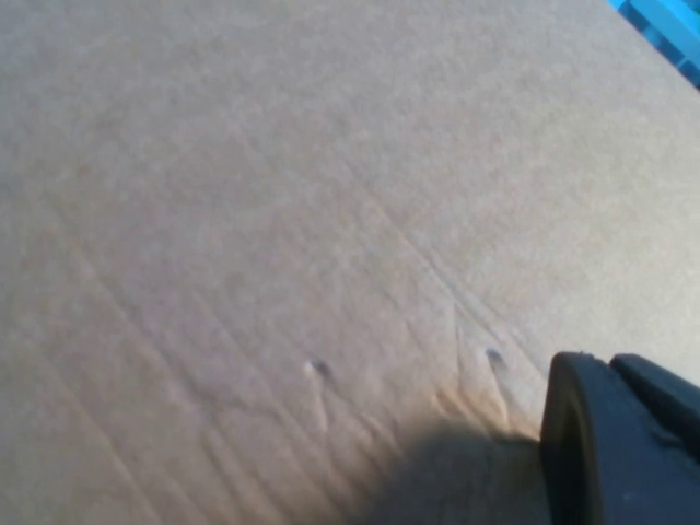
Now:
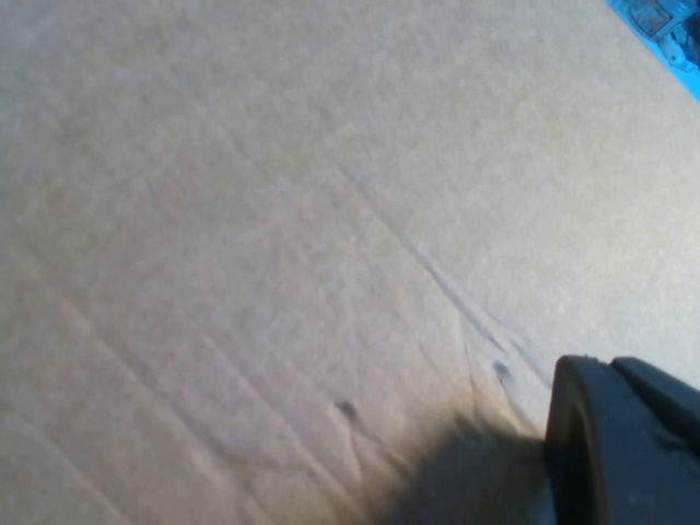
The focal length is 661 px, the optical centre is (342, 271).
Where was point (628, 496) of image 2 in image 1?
on the gripper
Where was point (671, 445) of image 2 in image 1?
on the gripper
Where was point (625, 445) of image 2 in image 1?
on the gripper
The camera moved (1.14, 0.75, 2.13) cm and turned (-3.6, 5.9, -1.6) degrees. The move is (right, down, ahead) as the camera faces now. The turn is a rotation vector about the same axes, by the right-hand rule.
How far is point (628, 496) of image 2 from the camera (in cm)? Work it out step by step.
Same point in image 1: it moves with the camera, so can't triangulate
Estimated depth ≈ 7.4 cm
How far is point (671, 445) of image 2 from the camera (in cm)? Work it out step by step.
Same point in image 1: it moves with the camera, so can't triangulate
Estimated depth ≈ 8.6 cm
